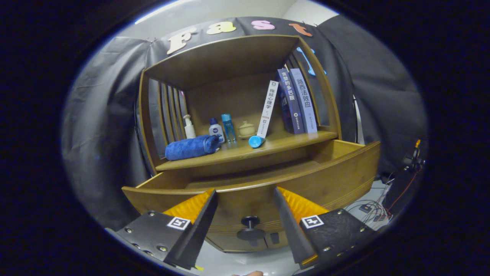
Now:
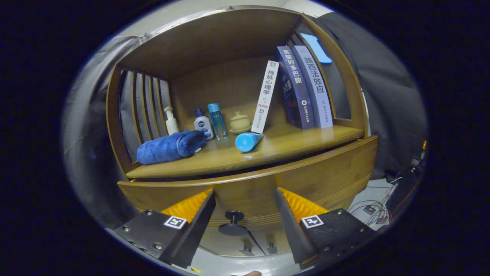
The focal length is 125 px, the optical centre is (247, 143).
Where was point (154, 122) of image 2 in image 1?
[176, 126]
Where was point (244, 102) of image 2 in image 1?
[250, 113]
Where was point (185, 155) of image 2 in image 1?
[210, 151]
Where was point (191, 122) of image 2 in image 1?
[205, 128]
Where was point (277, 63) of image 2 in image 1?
[277, 83]
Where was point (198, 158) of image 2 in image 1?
[220, 153]
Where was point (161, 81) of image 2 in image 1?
[179, 91]
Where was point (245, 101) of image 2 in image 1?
[250, 112]
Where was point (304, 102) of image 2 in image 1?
[295, 114]
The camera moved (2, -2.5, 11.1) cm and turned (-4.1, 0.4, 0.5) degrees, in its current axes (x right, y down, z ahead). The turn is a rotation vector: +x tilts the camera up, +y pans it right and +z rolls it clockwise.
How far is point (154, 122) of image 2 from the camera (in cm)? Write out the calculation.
In image 1: (176, 126)
Lens distortion: too large to triangulate
Depth by eye ≈ 34.4 cm
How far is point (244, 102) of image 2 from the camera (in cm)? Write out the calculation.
In image 1: (250, 113)
Lens distortion: too large to triangulate
Depth by eye ≈ 48.7 cm
